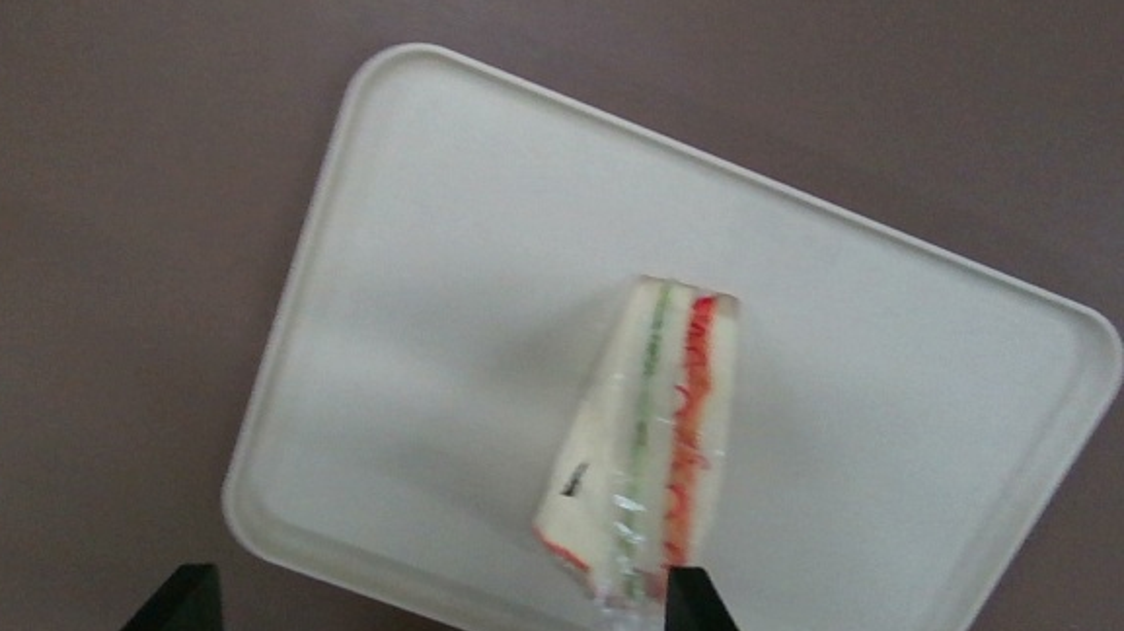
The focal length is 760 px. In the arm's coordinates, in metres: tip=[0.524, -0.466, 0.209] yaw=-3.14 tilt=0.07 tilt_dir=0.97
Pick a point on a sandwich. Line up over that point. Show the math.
Sandwich: pixel (647, 441)
Spot straight below the gripper: (494, 347)
Error right in the image: about 0.066 m
Error up in the image: about -0.028 m
Image right, in the arm's axes = (cos(yaw), sin(yaw)) = (cos(-3.14), sin(-3.14)) = (-1.000, -0.002)
Image up, in the arm's axes = (-sin(yaw), cos(yaw)) = (0.002, -1.000)
Move = error right * image right + error up * image up = 0.066 * (-1.000, -0.002) + (-0.028) * (0.002, -1.000) = (-0.066, 0.028) m
Goal = tip + move = (0.524, -0.466) + (-0.066, 0.028) = (0.458, -0.438) m
Length of the move = sqrt((-0.066)^2 + 0.028^2) = 0.072 m
Lined up already (within 0.02 m)? 0.072 >= 0.02, so no
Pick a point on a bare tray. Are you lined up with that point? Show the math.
Bare tray: pixel (441, 343)
Spot straight below the gripper: (494, 347)
Error right in the image: about -0.026 m
Error up in the image: about 0.001 m
Image right, in the arm's axes = (cos(yaw), sin(yaw)) = (cos(-3.14), sin(-3.14)) = (-1.000, -0.002)
Image up, in the arm's axes = (-sin(yaw), cos(yaw)) = (0.002, -1.000)
Move = error right * image right + error up * image up = -0.026 * (-1.000, -0.002) + 0.001 * (0.002, -1.000) = (0.026, -0.001) m
Goal = tip + move = (0.524, -0.466) + (0.026, -0.001) = (0.550, -0.467) m
Length of the move = sqrt(0.026^2 + (-0.001)^2) = 0.026 m
Lined up (within 0.02 m)? 0.026 >= 0.02, so no
